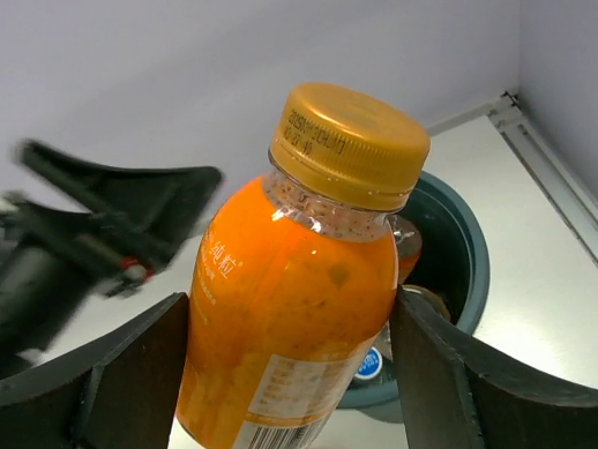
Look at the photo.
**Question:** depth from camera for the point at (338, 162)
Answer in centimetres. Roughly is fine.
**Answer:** Roughly 10 cm.

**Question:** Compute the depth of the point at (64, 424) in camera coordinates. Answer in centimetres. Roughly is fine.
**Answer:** Roughly 7 cm.

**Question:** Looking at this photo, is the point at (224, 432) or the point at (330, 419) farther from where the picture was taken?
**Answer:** The point at (330, 419), it's more distant.

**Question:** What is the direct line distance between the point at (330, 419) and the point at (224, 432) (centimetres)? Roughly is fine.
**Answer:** Straight line: 46 cm.

